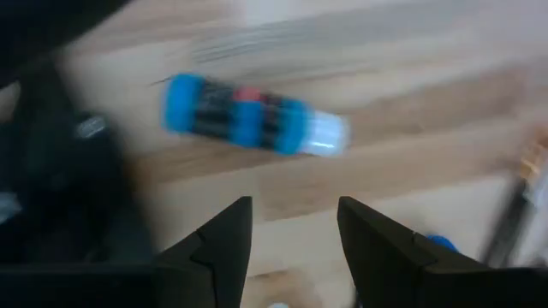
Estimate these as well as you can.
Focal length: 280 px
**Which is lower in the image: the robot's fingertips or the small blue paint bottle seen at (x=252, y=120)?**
the robot's fingertips

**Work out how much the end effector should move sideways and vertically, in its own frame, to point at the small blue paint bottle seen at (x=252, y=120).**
left by 2.3 cm, up by 2.3 cm

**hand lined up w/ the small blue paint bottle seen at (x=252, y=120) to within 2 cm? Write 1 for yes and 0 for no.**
0

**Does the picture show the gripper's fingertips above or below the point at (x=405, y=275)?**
above

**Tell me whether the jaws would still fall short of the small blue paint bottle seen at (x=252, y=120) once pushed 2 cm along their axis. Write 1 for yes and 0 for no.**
1

